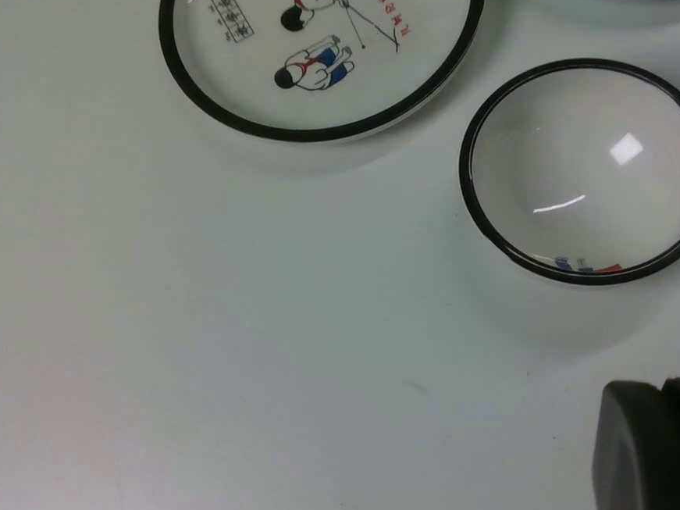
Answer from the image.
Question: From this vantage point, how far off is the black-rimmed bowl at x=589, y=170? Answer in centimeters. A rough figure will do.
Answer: 36 centimetres

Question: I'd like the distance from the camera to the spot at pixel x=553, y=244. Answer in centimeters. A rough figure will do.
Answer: 35 centimetres

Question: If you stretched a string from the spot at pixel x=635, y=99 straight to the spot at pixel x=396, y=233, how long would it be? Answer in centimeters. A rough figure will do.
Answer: 14 centimetres

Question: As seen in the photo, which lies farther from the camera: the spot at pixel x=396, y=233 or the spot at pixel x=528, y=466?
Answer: the spot at pixel x=396, y=233

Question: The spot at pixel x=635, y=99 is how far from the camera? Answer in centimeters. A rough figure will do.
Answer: 33 centimetres

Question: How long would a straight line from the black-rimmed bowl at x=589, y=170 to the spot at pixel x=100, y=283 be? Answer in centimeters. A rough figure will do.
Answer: 27 centimetres

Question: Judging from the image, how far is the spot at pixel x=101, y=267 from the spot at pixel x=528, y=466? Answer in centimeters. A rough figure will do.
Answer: 25 centimetres

